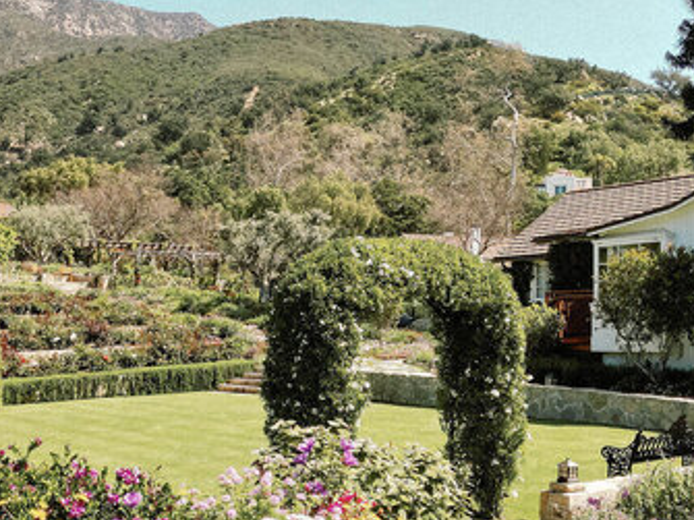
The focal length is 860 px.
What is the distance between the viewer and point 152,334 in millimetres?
27091

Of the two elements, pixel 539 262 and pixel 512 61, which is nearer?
pixel 539 262

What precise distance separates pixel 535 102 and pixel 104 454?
59.7 meters

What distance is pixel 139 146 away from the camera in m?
78.2

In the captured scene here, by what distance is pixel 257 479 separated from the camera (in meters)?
4.00

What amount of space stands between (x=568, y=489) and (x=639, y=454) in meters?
2.65

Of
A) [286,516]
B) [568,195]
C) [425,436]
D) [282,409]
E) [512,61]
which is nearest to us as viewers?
[286,516]

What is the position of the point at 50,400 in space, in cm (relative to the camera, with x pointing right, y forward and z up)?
(-749, 2175, -361)

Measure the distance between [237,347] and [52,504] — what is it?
79.5 ft

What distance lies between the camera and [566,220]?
2650 centimetres

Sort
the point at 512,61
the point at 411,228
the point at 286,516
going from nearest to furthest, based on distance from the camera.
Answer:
the point at 286,516, the point at 411,228, the point at 512,61

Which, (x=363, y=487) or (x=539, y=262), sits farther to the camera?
(x=539, y=262)

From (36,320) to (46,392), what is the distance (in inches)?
267

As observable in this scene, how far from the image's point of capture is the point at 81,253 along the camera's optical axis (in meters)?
49.1

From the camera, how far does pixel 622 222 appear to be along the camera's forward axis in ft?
74.9

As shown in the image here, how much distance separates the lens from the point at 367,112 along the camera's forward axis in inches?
2796

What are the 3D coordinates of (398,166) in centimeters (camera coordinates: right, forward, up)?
(366, 6153, 642)

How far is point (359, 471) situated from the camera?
17.1 ft

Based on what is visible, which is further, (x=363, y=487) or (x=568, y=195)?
(x=568, y=195)

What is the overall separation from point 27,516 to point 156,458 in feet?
33.8

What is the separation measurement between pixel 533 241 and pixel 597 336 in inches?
183

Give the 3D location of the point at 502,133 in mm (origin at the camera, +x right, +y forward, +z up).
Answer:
(10840, 60926, 8652)

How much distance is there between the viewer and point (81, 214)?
1835 inches
